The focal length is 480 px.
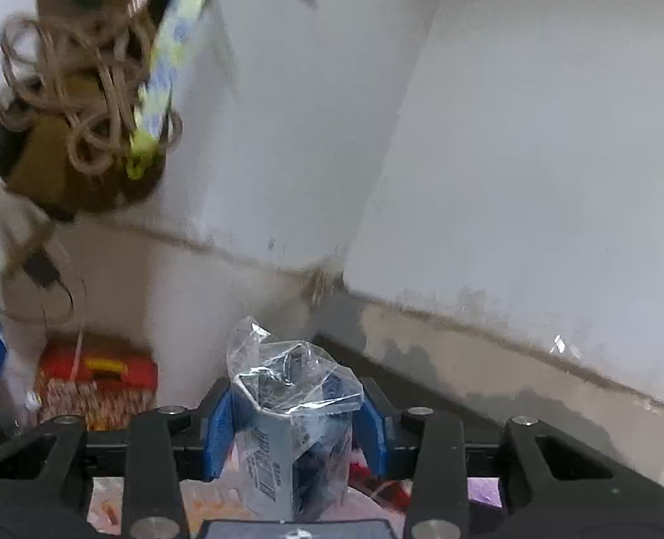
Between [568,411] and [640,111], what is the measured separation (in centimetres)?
77.9

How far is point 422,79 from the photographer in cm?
142.2

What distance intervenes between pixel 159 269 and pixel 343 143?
0.626 meters

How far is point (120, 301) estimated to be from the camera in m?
0.926

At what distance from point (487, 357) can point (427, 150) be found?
0.620 metres

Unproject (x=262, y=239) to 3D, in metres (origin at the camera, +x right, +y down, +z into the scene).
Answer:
(-0.173, -0.074, 1.180)

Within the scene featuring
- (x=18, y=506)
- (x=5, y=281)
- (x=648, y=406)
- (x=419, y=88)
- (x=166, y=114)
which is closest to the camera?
(x=18, y=506)

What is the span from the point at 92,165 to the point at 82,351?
18.74 inches

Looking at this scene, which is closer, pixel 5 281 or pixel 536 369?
pixel 5 281

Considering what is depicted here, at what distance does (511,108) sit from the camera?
1224mm

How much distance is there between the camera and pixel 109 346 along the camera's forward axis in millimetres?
929

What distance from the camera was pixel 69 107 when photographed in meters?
0.536

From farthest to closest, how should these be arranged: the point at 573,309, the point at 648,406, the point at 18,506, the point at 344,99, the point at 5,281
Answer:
the point at 344,99 > the point at 573,309 > the point at 648,406 > the point at 5,281 > the point at 18,506

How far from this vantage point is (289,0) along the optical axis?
1026 mm

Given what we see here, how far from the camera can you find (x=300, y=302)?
53.05 inches

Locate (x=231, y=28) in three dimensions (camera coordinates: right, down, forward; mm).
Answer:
(-211, -534, 937)

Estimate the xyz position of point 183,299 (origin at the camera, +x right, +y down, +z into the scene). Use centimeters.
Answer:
(-33.8, 6.9, 104.8)

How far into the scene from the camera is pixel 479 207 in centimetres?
122.7

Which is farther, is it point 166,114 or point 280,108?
point 280,108

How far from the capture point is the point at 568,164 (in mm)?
1103

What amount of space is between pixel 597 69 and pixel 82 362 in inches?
57.90

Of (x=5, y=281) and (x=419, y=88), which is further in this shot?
(x=419, y=88)

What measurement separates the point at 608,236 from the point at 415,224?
0.540 meters
